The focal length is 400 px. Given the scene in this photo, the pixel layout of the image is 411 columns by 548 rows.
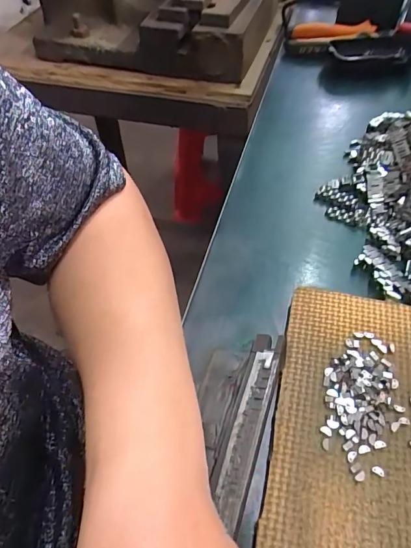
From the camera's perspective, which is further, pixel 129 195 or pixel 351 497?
pixel 129 195

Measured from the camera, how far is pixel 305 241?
1.102 ft

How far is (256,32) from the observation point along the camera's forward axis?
509 mm

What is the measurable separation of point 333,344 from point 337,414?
47 mm

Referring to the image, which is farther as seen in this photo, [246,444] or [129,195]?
[129,195]

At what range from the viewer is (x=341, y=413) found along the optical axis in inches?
9.33

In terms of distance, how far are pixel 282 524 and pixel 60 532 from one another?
147 mm

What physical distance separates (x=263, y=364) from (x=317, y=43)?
43.6 cm

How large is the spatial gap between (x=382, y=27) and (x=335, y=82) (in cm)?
12.8

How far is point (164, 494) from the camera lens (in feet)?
0.498

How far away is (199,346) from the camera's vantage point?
0.280m

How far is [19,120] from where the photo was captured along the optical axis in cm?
19.7

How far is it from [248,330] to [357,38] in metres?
0.427

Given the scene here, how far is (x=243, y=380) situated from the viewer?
0.259 metres

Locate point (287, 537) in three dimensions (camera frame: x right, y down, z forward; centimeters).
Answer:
(4.2, 13.3, 20.3)

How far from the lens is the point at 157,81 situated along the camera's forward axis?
1.693 feet

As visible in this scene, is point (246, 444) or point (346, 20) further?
point (346, 20)

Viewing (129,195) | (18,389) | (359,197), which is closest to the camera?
(18,389)

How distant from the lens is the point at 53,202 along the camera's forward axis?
216mm

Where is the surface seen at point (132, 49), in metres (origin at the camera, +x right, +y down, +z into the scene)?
(-0.097, -0.297, 0.532)

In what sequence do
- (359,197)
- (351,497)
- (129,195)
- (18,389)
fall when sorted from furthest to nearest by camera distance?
(359,197), (129,195), (351,497), (18,389)

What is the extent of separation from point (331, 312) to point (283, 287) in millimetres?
43

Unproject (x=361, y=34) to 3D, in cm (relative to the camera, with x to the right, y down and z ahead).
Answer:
(19.5, -29.9, 50.2)
